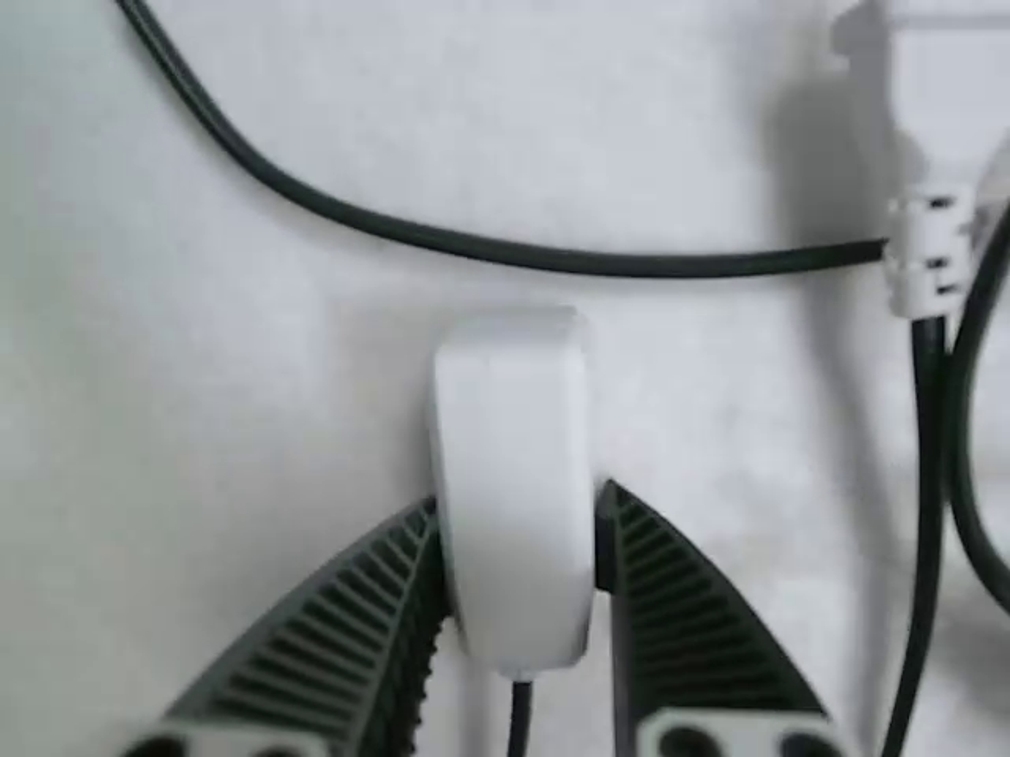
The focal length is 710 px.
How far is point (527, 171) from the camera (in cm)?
10.7
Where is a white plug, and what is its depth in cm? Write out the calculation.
Location: (508, 410)
Endpoints: (437, 498), (592, 490)
Span in the image = √((592 - 437)² + (498 - 490)²) = 155 px
Physical span ≈ 2.2 cm
Depth = focal length × physical span / span in the image = 710 × 2.2 / 155 = 10.1 cm
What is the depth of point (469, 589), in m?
0.11
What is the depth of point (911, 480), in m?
0.11
